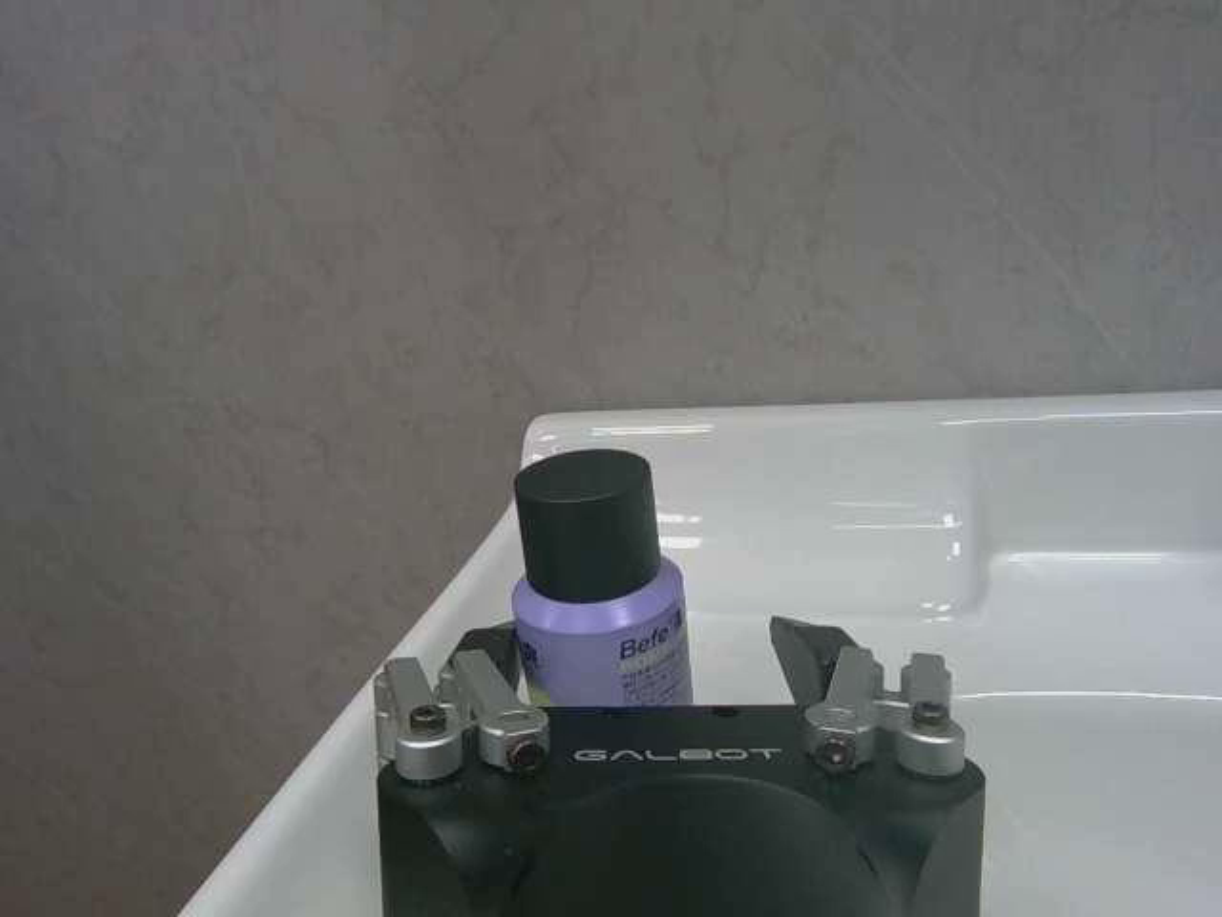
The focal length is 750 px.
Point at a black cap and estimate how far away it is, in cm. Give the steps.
Position in the image: (587, 520)
Opposite edges: (522, 535), (653, 516)
Span in pixels = sqrt((653 - 522)^2 + (535 - 516)^2) = 132 px
Physical span ≈ 3.1 cm
Distance = focal length * physical span / span in pixels = 750 * 3.1 / 132 = 17.6 cm
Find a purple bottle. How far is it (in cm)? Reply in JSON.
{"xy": [600, 612], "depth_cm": 17.4}
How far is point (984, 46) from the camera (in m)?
0.301
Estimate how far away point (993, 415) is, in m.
0.337
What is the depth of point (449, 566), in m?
0.468
